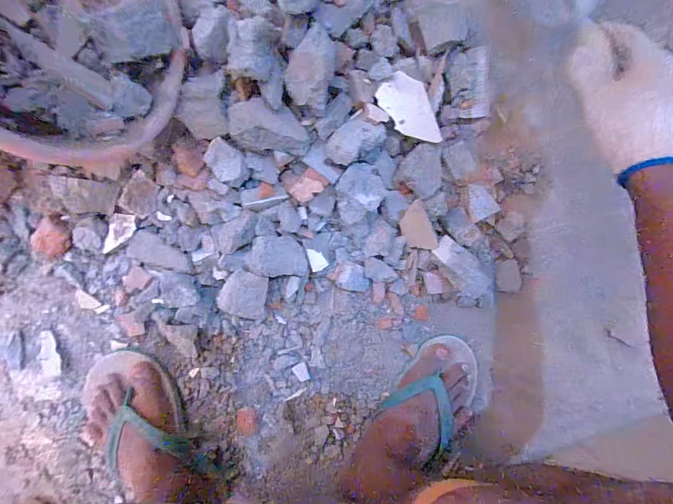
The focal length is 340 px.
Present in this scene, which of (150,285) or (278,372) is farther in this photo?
(278,372)

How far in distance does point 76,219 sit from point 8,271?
0.111m

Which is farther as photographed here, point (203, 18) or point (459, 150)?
point (459, 150)

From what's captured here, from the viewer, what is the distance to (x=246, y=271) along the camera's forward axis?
17.05 inches

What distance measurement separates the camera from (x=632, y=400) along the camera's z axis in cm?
47.3

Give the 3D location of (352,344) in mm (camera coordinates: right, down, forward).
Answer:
(23, 132, 487)

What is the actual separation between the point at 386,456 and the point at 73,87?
56.0cm

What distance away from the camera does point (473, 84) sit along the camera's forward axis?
43.7cm

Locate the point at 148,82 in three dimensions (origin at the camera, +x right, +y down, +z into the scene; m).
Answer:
(-0.184, -0.167, 0.335)

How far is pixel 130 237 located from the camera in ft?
1.406

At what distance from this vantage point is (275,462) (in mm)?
488

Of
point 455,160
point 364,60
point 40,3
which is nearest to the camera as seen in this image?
point 40,3

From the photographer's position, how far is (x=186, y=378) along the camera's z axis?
1.538 feet

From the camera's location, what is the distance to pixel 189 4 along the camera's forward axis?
344 mm

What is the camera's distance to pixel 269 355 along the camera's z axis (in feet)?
1.577

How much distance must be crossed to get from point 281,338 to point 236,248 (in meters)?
0.144

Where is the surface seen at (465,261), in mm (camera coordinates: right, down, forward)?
(178, 13, 471)

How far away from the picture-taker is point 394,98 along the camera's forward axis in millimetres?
410

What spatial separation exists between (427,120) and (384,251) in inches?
6.80

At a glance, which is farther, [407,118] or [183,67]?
[407,118]

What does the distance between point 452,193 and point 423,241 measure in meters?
0.077

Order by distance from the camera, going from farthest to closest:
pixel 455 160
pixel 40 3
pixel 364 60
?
pixel 455 160 > pixel 364 60 > pixel 40 3

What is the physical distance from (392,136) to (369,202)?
92mm
